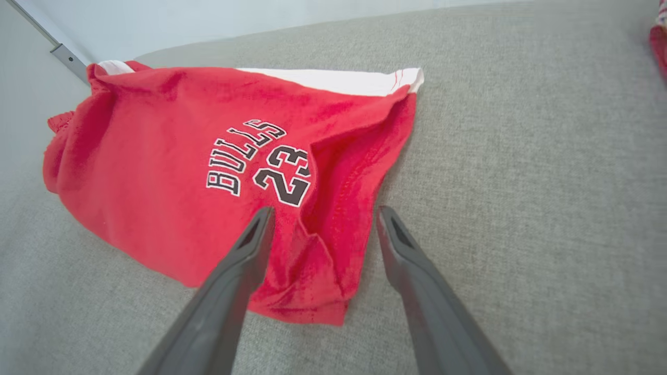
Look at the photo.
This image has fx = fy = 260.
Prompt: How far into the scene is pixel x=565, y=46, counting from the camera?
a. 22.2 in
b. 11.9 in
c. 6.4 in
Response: c

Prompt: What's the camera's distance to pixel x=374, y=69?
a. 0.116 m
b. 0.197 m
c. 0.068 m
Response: b

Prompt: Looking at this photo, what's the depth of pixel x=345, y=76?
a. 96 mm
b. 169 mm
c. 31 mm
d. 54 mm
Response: b

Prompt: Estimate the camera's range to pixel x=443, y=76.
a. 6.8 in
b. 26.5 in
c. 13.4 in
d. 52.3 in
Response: a

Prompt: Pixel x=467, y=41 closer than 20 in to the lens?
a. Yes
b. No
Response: a

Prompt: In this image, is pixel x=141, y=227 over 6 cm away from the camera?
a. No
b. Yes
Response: b

